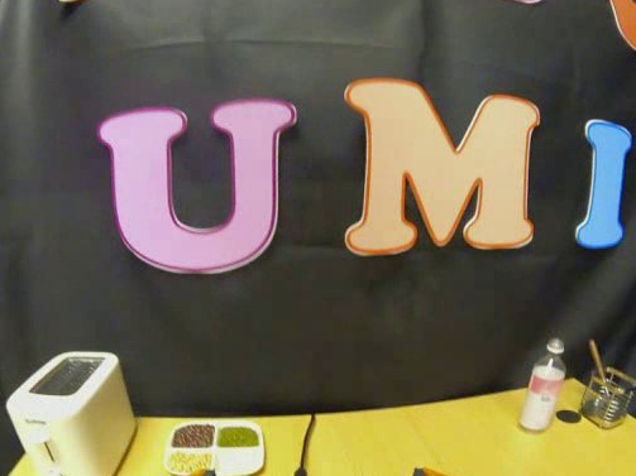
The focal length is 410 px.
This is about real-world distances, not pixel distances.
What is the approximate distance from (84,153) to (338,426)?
0.661 meters

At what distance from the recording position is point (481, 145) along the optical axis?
0.627 meters

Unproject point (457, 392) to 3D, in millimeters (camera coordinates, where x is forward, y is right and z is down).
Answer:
(696, 273, 330)

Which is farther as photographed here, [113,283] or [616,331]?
[616,331]

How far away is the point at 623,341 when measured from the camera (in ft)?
2.519

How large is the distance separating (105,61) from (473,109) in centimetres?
61.0

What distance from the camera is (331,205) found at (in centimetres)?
61.6

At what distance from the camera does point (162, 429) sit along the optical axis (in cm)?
57.2

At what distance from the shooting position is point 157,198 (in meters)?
0.579

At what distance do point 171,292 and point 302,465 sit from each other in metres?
0.358

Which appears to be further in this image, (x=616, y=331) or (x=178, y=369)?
(x=616, y=331)

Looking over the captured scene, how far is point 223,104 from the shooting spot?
576 mm

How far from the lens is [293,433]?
59.2 centimetres

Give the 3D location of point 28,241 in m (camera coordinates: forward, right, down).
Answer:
(0.539, -0.469, -0.014)

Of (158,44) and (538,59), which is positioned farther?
(538,59)

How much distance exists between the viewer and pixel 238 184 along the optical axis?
59.0 centimetres

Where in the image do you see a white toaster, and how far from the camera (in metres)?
(71, 418), 0.375 metres

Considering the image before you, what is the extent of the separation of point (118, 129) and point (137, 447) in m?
0.569
